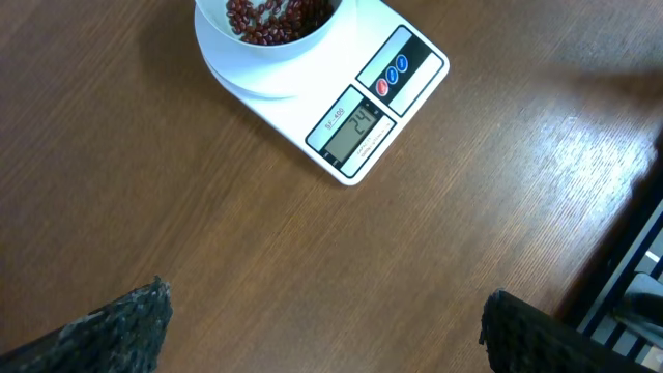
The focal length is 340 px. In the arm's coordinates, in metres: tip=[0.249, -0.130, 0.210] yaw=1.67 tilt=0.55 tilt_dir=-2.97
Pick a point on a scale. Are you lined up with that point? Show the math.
Scale: pixel (363, 119)
Where the gripper would land: (340, 245)
Offset right in the picture ≈ 0.019 m
Offset up in the picture ≈ 0.115 m
Picture right, in the arm's axes = (cos(yaw), sin(yaw)) = (cos(1.67), sin(1.67)) = (-0.099, 0.995)
Picture up, in the arm's axes = (-sin(yaw), cos(yaw)) = (-0.995, -0.099)
Move = offset right × picture right + offset up × picture up = 0.019 × (-0.099, 0.995) + 0.115 × (-0.995, -0.099) = (-0.116, 0.008) m
Goal = tip + move = (0.249, -0.130) + (-0.116, 0.008) = (0.133, -0.122) m
Length of the move = √((-0.116)² + 0.008²) = 0.116 m
Lined up (within 0.02 m)? 0.116 ≥ 0.02, so no
